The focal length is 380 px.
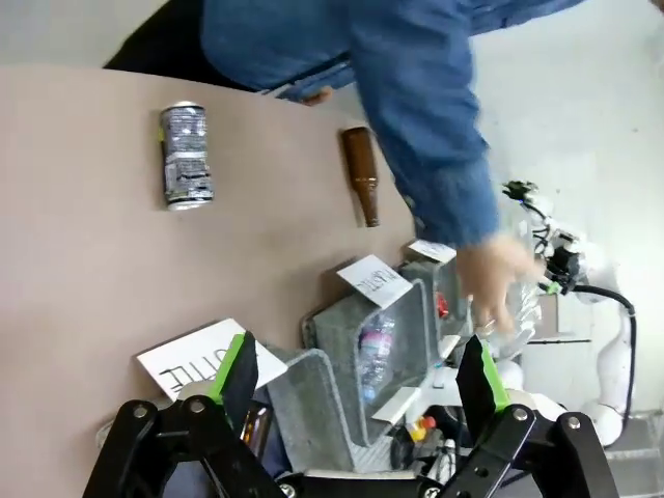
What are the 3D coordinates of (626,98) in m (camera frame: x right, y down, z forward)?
(2.576, -1.356, 2.242)

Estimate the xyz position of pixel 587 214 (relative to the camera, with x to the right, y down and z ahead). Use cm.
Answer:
(231.2, -37.6, 272.0)

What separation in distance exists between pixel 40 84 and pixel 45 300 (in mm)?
221

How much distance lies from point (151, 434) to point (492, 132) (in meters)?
3.548

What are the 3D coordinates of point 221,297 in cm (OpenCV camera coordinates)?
(-13.4, 5.3, 48.1)

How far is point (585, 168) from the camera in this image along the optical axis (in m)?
2.640

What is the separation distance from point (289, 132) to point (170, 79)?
0.240 m

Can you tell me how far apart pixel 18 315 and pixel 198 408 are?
280 mm

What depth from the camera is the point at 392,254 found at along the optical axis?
88.3 cm

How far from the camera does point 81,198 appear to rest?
12.87 inches

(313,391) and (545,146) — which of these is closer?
(313,391)

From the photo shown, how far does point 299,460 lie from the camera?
51.2cm

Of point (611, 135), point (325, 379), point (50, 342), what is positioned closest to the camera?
point (50, 342)

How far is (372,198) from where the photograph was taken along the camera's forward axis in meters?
0.745

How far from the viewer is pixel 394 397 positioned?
0.693m

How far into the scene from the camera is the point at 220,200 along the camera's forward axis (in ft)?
1.622

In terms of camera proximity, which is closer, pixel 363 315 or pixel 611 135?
pixel 363 315

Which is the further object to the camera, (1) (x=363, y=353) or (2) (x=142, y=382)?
(1) (x=363, y=353)

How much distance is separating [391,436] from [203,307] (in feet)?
2.837

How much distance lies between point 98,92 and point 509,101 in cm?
338.4

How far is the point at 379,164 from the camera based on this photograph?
872mm

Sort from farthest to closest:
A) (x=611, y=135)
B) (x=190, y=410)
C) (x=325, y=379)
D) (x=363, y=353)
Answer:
(x=611, y=135)
(x=363, y=353)
(x=325, y=379)
(x=190, y=410)

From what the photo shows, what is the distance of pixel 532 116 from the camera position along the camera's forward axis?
110.01 inches
